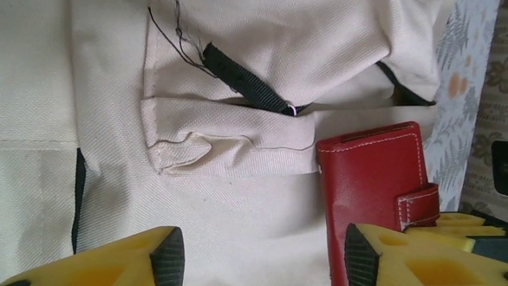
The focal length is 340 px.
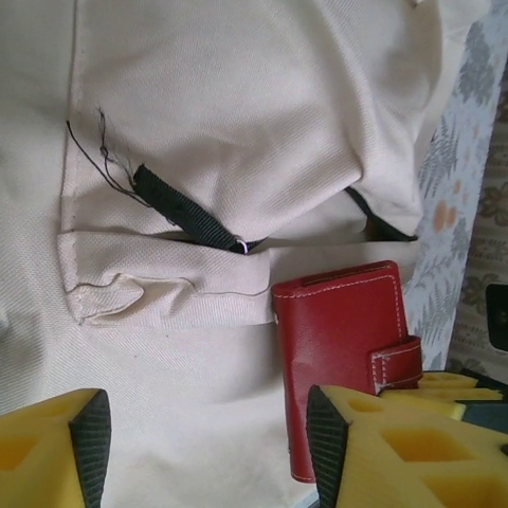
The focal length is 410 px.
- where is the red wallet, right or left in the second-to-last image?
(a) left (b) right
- b
